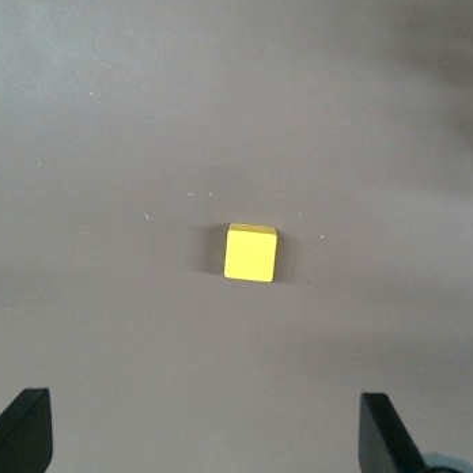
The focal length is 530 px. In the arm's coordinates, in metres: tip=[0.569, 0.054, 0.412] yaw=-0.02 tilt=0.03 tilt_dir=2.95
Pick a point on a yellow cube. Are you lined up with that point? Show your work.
Yellow cube: pixel (252, 245)
Where the gripper would land: (240, 232)
Error right in the image ≈ 0.012 m
Error up in the image ≈ -0.013 m
Image right, in the arm's axes = (cos(yaw), sin(yaw)) = (cos(-0.02), sin(-0.02)) = (1.000, -0.020)
Image up, in the arm's axes = (-sin(yaw), cos(yaw)) = (0.020, 1.000)
Move = error right × image right + error up × image up = 0.012 × (1.000, -0.020) + (-0.013) × (0.020, 1.000) = (0.012, -0.013) m
Target = tip + move = (0.569, 0.054) + (0.012, -0.013) = (0.581, 0.041) m
Distance to move = √(0.012² + (-0.013)²) = 0.018 m
Lined up (within 0.02 m)? 0.018 < 0.02, so yes
